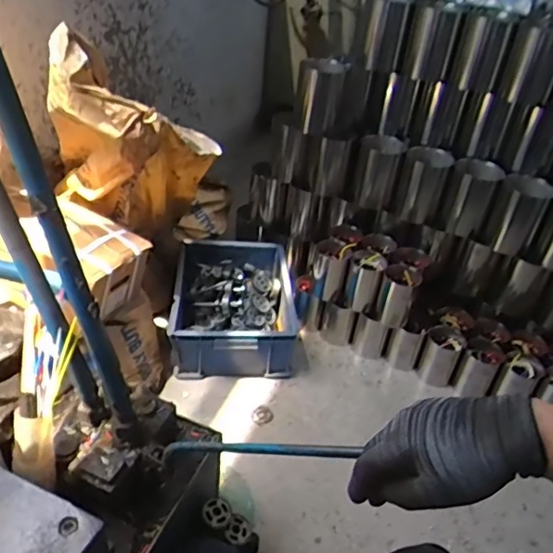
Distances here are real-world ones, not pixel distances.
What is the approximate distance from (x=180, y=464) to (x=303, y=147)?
0.86m

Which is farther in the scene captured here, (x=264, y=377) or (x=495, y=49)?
(x=264, y=377)

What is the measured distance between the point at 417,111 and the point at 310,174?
0.985 ft

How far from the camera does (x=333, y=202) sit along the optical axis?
1.42 m

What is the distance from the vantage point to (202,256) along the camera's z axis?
4.642 ft

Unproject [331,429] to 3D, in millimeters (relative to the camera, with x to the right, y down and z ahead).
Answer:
(123, 341, 1223)

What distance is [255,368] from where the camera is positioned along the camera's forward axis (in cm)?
127.3

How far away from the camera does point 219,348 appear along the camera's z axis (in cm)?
122.4

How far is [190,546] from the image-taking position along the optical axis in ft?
2.58

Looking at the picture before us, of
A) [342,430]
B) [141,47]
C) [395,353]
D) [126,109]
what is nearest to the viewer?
[126,109]

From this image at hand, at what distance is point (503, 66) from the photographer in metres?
1.06

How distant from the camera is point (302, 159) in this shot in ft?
4.60

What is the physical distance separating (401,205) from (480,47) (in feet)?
1.28

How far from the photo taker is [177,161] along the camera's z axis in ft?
3.88

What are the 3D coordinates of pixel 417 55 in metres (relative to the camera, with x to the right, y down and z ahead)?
(0.315, -0.492, 1.217)

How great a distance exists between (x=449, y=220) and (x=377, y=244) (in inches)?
7.18

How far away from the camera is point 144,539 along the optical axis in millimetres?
729

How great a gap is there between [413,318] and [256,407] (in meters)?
0.44

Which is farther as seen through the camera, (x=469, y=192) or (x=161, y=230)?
(x=161, y=230)

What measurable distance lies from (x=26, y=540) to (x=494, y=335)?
111.1 cm

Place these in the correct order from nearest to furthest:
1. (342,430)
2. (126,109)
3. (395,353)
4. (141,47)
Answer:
(126,109) → (342,430) → (395,353) → (141,47)

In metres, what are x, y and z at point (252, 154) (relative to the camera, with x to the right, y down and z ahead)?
(-0.074, -0.382, 1.715)

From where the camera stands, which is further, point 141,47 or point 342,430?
point 141,47
